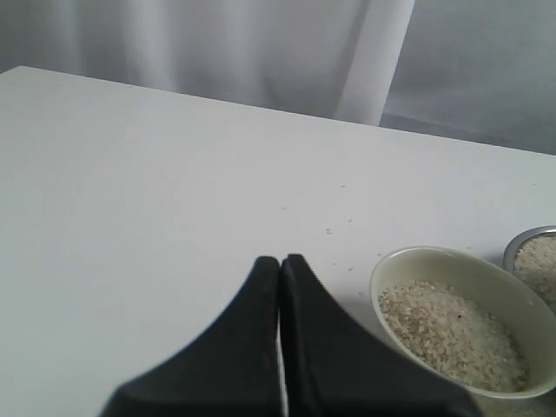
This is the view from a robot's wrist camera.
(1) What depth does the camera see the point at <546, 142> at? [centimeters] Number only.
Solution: 71.5
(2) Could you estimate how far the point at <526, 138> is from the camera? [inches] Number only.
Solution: 28.3
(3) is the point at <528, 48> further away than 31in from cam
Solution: no
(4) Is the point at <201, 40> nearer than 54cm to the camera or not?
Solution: no
